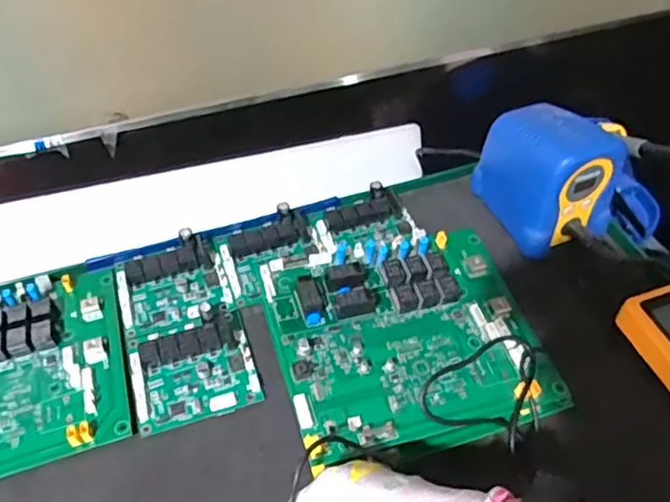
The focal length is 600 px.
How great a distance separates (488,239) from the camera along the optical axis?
1.930 feet

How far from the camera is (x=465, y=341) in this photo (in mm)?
468

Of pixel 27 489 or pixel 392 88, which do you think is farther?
pixel 392 88

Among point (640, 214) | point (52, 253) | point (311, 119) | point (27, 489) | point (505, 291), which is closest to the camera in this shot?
point (27, 489)

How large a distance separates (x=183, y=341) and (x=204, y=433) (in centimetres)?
7.8

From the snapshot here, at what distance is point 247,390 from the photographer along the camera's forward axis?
0.466 metres

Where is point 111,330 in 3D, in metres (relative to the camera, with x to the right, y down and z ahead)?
(-0.188, 0.067, 0.500)

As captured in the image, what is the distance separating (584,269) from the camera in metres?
0.531

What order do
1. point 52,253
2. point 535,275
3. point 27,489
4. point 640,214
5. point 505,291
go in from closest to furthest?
point 27,489 → point 505,291 → point 535,275 → point 640,214 → point 52,253

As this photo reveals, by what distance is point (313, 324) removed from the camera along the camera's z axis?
45.6 cm

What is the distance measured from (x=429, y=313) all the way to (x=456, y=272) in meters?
0.052

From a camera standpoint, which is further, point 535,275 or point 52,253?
point 52,253

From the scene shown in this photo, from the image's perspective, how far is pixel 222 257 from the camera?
55.1 cm

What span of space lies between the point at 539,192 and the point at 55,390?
1.411ft

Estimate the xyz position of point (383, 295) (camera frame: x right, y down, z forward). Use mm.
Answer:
(39, 36, 482)

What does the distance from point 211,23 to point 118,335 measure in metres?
1.156

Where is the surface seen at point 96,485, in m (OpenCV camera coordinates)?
(-0.169, 0.166, 0.422)

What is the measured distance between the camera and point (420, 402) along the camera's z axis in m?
0.431

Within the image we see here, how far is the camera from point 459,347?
463mm

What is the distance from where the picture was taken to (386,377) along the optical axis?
0.440m

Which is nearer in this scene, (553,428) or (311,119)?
(553,428)

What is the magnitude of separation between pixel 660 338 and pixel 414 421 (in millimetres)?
203

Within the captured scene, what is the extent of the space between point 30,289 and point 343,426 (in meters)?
0.303
